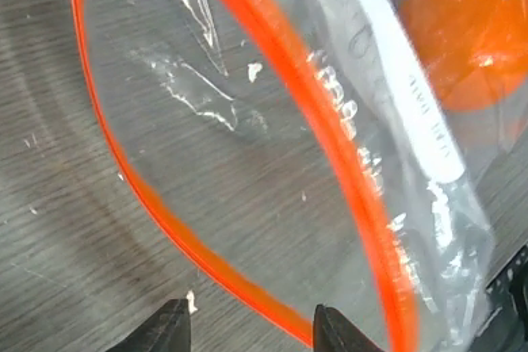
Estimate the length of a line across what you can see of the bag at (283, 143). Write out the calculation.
Actual span ≈ 11.0 cm
Edge pixels: (134, 189), (434, 97)
Span in pixels = √((434 - 134)² + (189 - 97)²) = 314 px
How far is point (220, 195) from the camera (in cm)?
22.6
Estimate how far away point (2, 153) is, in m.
0.17
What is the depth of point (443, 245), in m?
0.16
